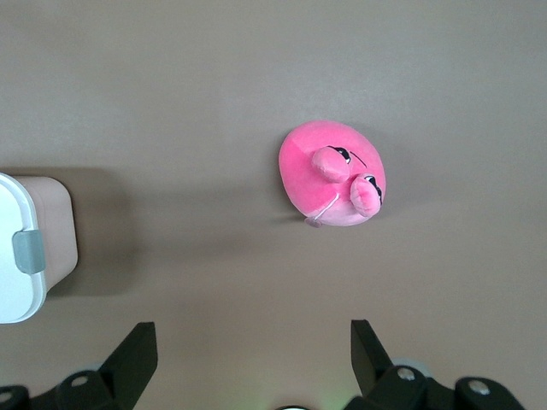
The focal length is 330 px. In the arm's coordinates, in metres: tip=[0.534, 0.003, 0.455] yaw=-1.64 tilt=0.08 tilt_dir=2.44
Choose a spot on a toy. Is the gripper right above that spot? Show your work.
Toy: pixel (331, 168)
Spot straight below the gripper: (279, 193)
Gap right in the picture ~ 0.070 m
Gap up in the picture ~ 0.059 m
Picture right, in the arm's axes = (cos(yaw), sin(yaw)) = (cos(-1.64), sin(-1.64)) = (-0.069, -0.998)
Picture up, in the arm's axes = (-sin(yaw), cos(yaw)) = (0.998, -0.069)
Move = gap right * picture right + gap up * picture up = 0.070 * (-0.069, -0.998) + 0.059 * (0.998, -0.069) = (0.054, -0.074) m
New position = tip + move = (0.534, 0.003) + (0.054, -0.074) = (0.588, -0.071) m
Distance to move = sqrt(0.054**2 + (-0.074)**2) = 0.092 m
Lined up (within 0.02 m)? 0.092 >= 0.02, so no
